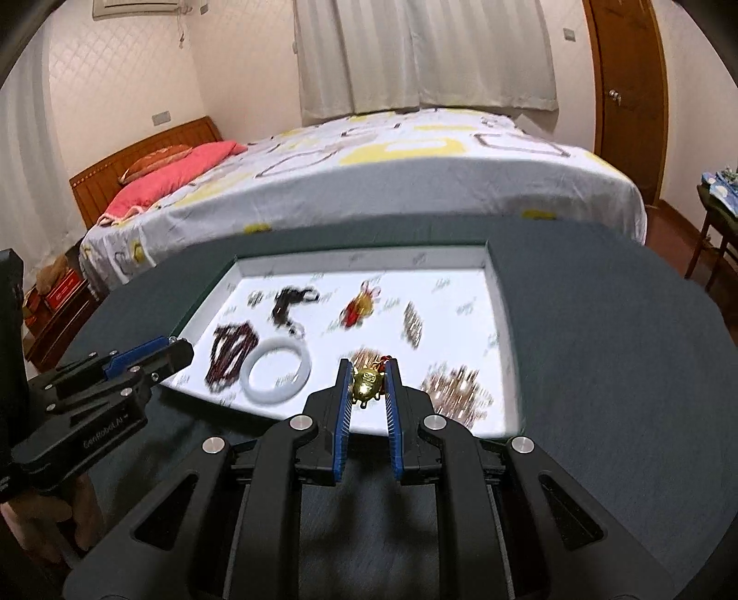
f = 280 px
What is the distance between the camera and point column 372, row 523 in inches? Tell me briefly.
About 5.4 inches.
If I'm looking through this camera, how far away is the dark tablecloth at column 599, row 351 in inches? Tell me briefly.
Maybe 7.6 inches.
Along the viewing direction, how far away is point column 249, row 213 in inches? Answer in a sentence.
I'd estimate 22.8 inches.
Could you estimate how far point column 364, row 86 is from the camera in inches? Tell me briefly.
Around 55.7 inches.
